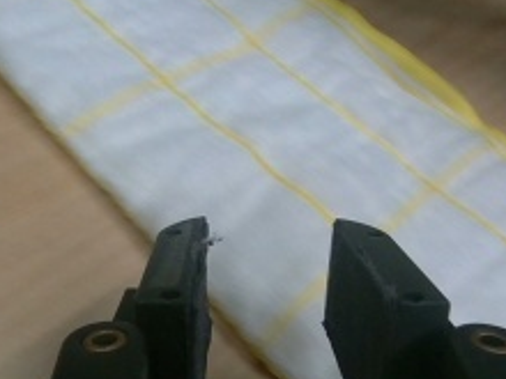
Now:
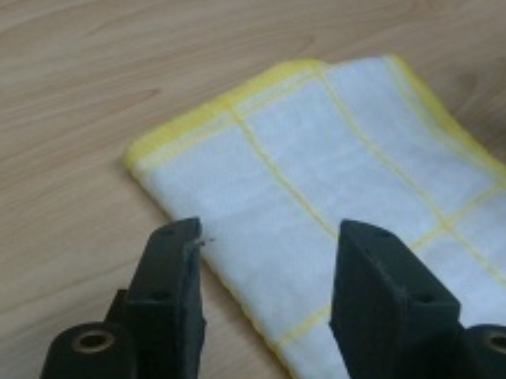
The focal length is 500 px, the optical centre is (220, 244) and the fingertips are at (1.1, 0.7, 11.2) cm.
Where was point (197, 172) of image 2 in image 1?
[0, 6]
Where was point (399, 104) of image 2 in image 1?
out of view
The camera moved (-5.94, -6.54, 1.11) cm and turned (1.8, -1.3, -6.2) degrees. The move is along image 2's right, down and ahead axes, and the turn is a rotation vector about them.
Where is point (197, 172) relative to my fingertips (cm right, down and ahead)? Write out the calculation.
Same point in image 1: (0, 6)
Lens distortion: small
With the camera's turn undone = (0, 6) rotated by (-1.8, 1.3, 6.2) degrees = (42, 6)
Shift in y = 6 - 172 = -166 px
Pixels from centre = 6 - 244 = -238 px
Depth = (focal length * move down - pixels from centre * move ahead) / shift = (500 * (-6.54) - (-238) * 1.11) / (-166) = (-3270 - (-264.18)) / (-166) = -3005.82 / (-166) = 18.1 cm
Right of the camera = (x - centre x) * depth / focal length = (197 - 220) * 18.1 / 500 = -0.8 cm
Down from the camera = (y - centre y) * depth / focal length = (172 - 244) * 18.1 / 500 = -2.6 cm
From the fingertips = (right, down, depth) - fingertips = (-0.8, -2.6, 18.1) - (1.1, 0.7, 11.2) = (-1.9, -3.3, 6.9) cm
Between the fingers? no
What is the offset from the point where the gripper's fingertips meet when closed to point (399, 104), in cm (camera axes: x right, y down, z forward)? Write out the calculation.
Same point in image 1: out of view, so can't triangulate
Estimated depth: about 21.7 cm
Right of the camera = (x - centre x) * depth / focal length = (399 - 220) * 21.7 / 500 = 7.8 cm
Down from the camera = (y - centre y) * depth / focal length = (104 - 244) * 21.7 / 500 = -6.1 cm
From the fingertips = (right, down, depth) - fingertips = (7.8, -6.1, 21.7) - (1.1, 0.7, 11.2) = (6.7, -6.8, 10.5) cm
Between the fingers? no
